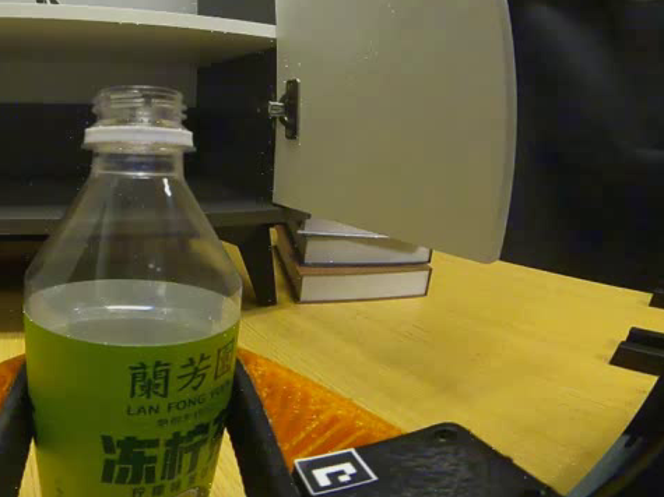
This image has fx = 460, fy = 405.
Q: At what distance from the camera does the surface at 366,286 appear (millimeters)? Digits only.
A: 563
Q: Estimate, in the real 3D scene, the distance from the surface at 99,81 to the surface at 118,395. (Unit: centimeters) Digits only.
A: 58.6
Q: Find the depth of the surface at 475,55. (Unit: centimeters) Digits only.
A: 25.2
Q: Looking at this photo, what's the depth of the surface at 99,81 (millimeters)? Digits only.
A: 516
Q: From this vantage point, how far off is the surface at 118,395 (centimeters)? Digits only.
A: 9.4
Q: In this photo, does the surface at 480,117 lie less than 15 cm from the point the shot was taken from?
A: No
